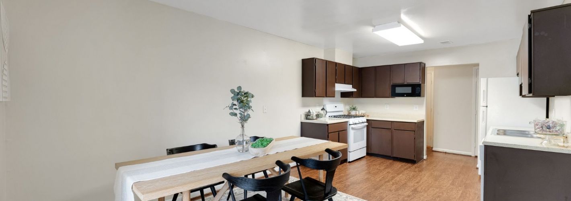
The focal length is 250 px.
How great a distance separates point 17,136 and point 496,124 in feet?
17.7

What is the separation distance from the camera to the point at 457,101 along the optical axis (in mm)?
5410

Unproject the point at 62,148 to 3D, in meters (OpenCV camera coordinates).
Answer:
(-1.86, 0.41, 2.13)

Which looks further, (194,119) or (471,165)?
(471,165)

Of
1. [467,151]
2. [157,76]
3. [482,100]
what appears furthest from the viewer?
[467,151]

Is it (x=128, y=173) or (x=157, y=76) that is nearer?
(x=128, y=173)

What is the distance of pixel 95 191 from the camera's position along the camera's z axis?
2285 millimetres

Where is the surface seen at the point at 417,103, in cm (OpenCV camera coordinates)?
(268, 6, 516)

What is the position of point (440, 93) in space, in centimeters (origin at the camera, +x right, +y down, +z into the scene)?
(346, -15, 567)

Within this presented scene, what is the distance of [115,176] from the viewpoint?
7.93ft

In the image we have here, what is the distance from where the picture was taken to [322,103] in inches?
196

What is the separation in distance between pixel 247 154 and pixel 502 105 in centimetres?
379

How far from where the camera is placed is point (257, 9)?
284 centimetres

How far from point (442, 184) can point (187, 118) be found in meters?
3.43

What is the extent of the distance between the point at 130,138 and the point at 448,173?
14.5ft

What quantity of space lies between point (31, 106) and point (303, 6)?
255 centimetres

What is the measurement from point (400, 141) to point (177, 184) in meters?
4.24

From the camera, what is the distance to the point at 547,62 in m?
1.83

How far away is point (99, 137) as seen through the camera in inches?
90.7

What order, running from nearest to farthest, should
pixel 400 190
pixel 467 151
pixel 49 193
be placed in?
pixel 49 193 < pixel 400 190 < pixel 467 151

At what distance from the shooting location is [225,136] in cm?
333

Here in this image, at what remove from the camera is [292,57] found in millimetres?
4328

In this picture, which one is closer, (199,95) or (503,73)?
(199,95)
